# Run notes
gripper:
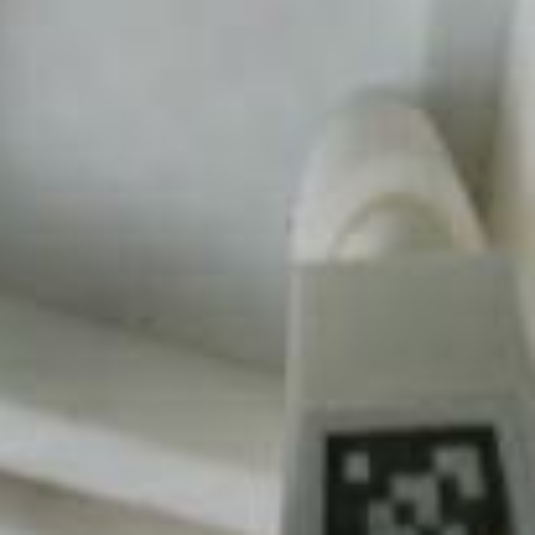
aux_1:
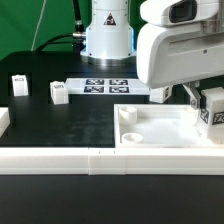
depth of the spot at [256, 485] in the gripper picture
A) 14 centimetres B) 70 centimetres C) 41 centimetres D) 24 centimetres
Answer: A
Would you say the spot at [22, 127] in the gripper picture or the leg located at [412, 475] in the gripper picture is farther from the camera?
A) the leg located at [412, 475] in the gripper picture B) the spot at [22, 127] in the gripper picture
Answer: B
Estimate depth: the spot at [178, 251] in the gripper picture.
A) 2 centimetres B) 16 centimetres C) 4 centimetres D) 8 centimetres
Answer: B
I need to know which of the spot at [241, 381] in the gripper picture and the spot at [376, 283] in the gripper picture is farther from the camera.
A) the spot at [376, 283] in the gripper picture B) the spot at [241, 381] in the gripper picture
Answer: B
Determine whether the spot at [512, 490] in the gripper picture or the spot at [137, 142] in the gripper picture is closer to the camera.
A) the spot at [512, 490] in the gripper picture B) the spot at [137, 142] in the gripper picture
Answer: A
